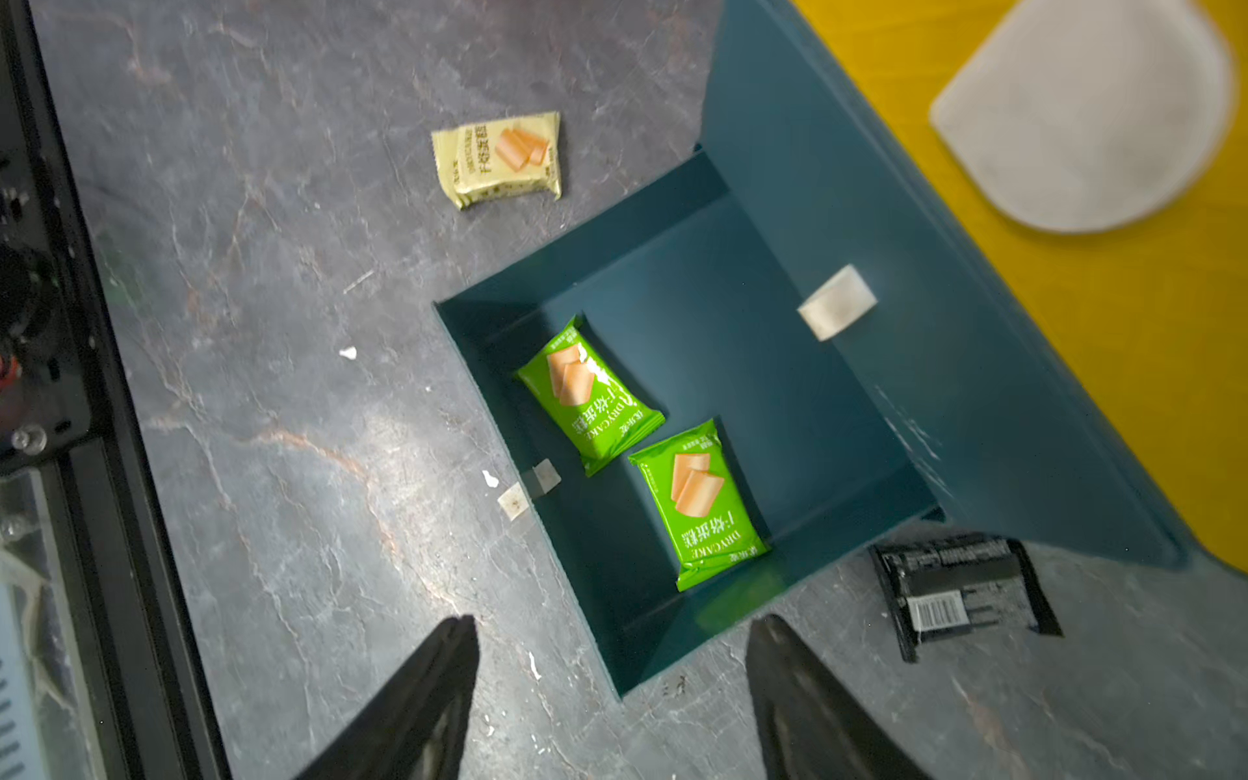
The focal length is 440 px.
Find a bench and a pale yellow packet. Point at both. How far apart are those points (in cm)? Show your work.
Bench: pixel (271, 471), depth ≈ 26.4 cm
Pale yellow packet: pixel (499, 158), depth ≈ 27.0 cm
Gap in the image plane ≈ 22.6 cm
Depth gap = 27.0 − 26.4 = 0.6 cm
Distance = √(gap in the image plane² + depth gap²) = √(22.6² + 0.6²) = 22.6 cm
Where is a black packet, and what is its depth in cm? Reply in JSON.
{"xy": [962, 591], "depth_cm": 22.1}
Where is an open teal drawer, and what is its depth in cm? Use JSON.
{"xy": [741, 325], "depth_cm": 25.9}
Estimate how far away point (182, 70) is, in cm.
30.8
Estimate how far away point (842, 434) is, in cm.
24.6
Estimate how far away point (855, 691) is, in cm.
23.3
